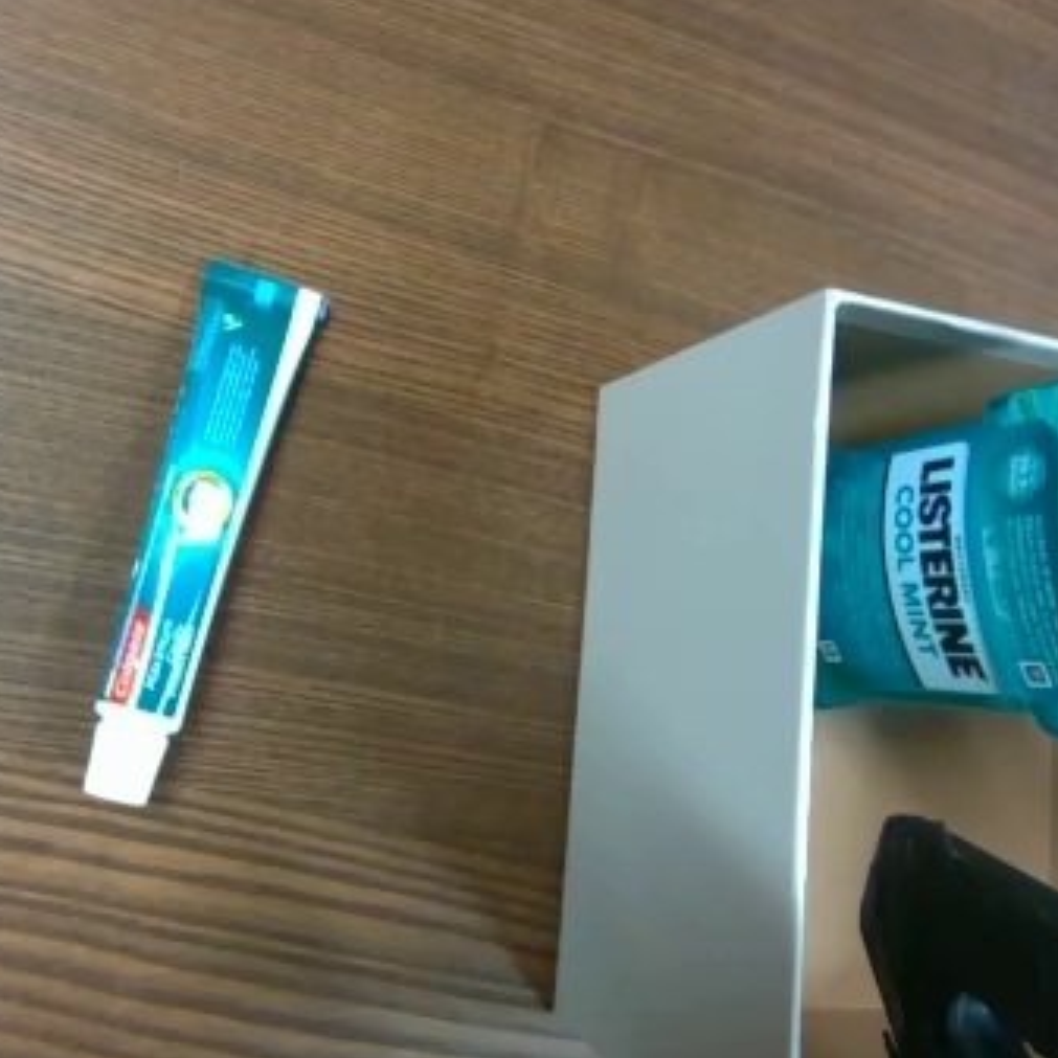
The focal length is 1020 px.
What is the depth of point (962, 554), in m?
0.222
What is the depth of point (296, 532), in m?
0.281
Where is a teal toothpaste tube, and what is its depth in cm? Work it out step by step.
Position in the image: (259, 312)
Opposite edges: (137, 800), (270, 277)
Size in pixels = √((270 − 137)² + (800 − 277)²) = 540 px
True size ≈ 14.1 cm
Distance = focal length × true size / size in pixels = 1020 × 14.1 / 540 = 26.6 cm
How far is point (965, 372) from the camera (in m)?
0.254
